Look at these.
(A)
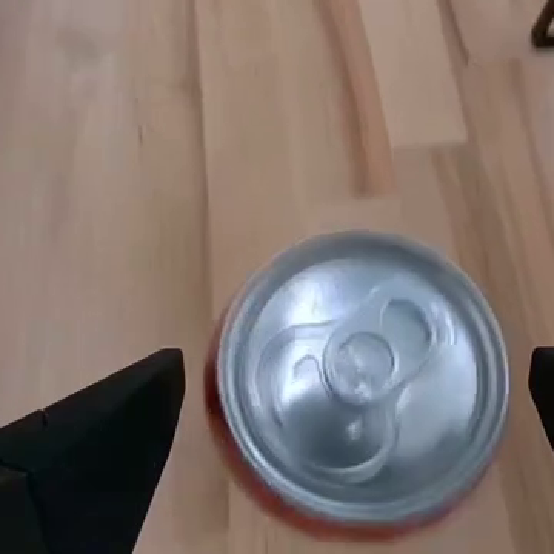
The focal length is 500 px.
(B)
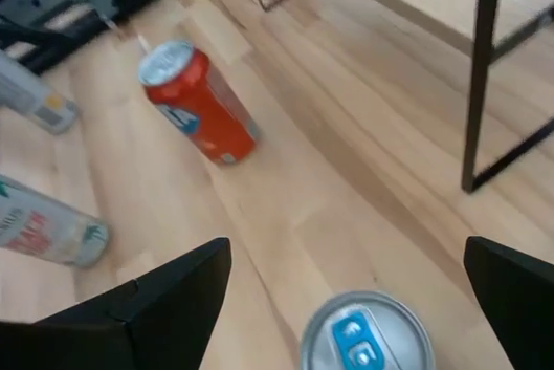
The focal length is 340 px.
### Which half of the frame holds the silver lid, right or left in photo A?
Right.

